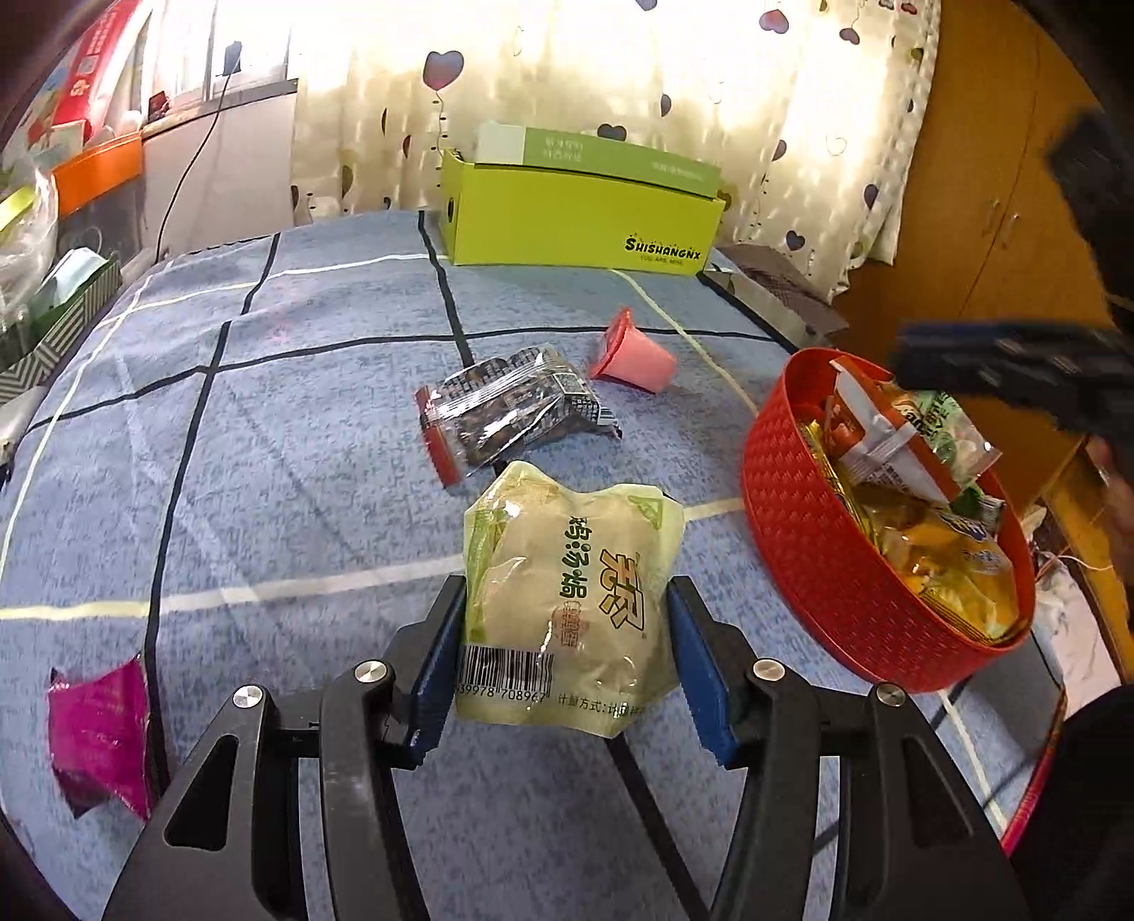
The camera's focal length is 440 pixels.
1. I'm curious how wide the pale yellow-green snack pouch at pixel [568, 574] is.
0.050 m
